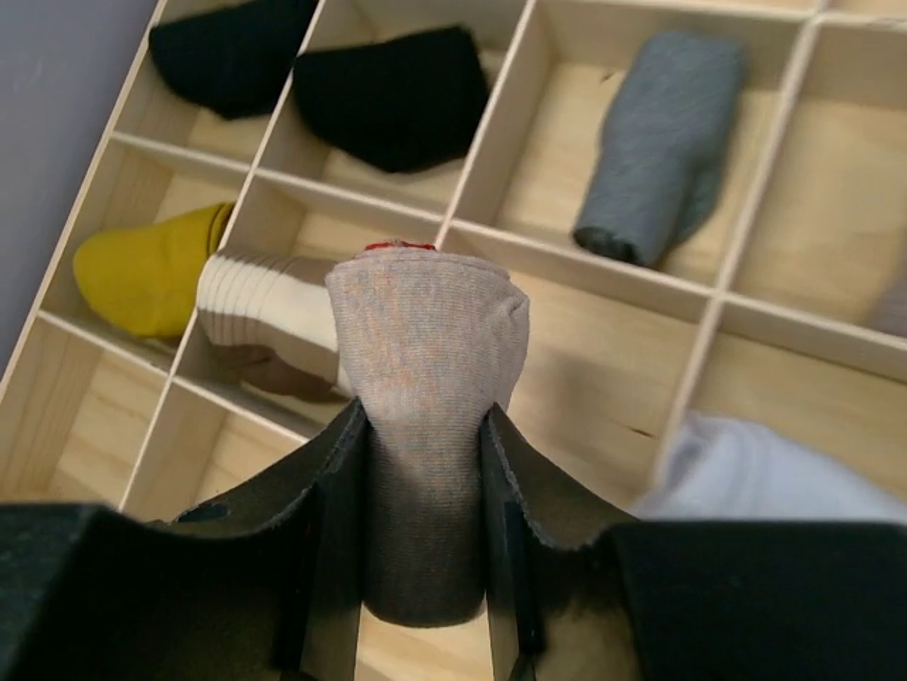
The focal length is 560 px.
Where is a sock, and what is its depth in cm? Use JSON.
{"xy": [666, 128], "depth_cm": 21.4}
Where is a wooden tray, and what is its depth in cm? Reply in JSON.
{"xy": [747, 332], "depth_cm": 22.2}
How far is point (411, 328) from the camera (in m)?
0.124
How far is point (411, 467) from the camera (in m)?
0.121
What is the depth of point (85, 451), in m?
0.338
